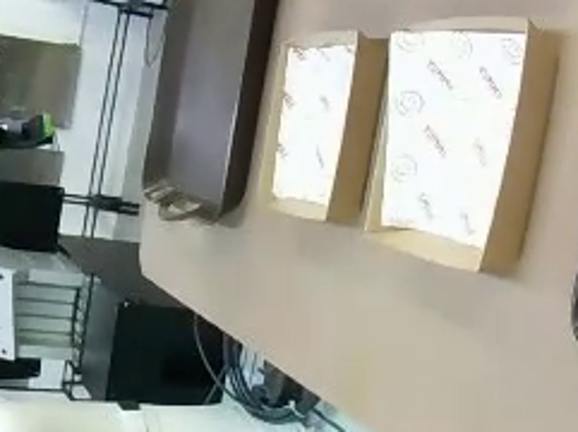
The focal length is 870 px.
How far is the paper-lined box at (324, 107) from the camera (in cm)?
70.1
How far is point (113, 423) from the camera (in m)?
0.98
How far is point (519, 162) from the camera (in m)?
0.46
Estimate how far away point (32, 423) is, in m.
0.93
